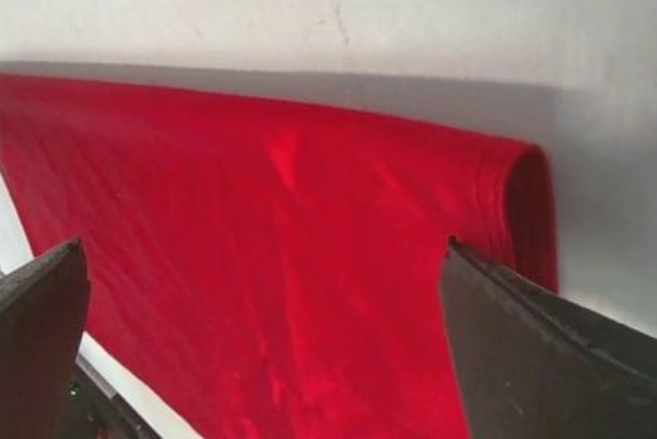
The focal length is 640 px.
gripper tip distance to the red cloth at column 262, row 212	2.5 inches
